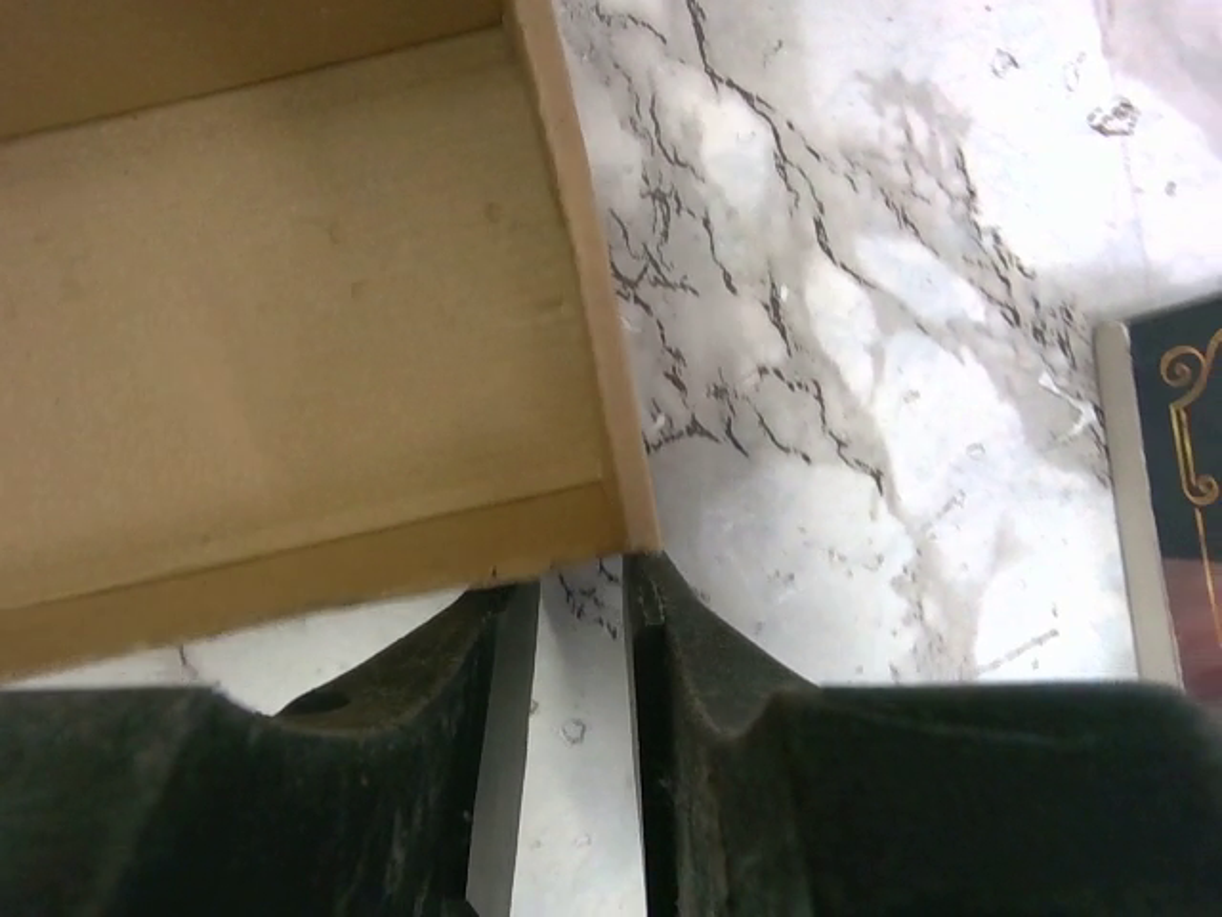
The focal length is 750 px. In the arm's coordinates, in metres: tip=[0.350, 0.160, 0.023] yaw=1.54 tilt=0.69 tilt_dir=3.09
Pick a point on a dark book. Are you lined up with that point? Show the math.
Dark book: at (1159, 390)
Where the gripper would land if lowered straight down: (580, 554)
Offset right in the picture ≈ 0.113 m
Offset up in the picture ≈ 0.032 m
Picture right, in the arm's axes = (cos(yaw), sin(yaw)) = (cos(1.54), sin(1.54)) = (0.031, 1.000)
Picture up, in the arm's axes = (-sin(yaw), cos(yaw)) = (-1.000, 0.031)
Move = offset right * picture right + offset up * picture up = 0.113 * (0.031, 1.000) + 0.032 * (-1.000, 0.031) = (-0.028, 0.114) m
Goal = tip + move = (0.350, 0.160) + (-0.028, 0.114) = (0.322, 0.274) m
Distance to move = sqrt((-0.028)^2 + 0.114^2) = 0.117 m
Lined up (within 0.02 m)? 0.117 >= 0.02, so no
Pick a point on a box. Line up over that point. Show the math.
Box: at (316, 371)
Where the gripper would land if lowered straight down: (580, 554)
Offset right in the picture ≈ -0.051 m
Offset up in the picture ≈ 0.036 m
Picture right, in the arm's axes = (cos(yaw), sin(yaw)) = (cos(1.54), sin(1.54)) = (0.031, 1.000)
Picture up, in the arm's axes = (-sin(yaw), cos(yaw)) = (-1.000, 0.031)
Move = offset right * picture right + offset up * picture up = -0.051 * (0.031, 1.000) + 0.036 * (-1.000, 0.031) = (-0.038, -0.050) m
Goal = tip + move = (0.350, 0.160) + (-0.038, -0.050) = (0.312, 0.110) m
Distance to move = sqrt((-0.038)^2 + (-0.050)^2) = 0.063 m
Already lined up (within 0.02 m)? 0.063 >= 0.02, so no
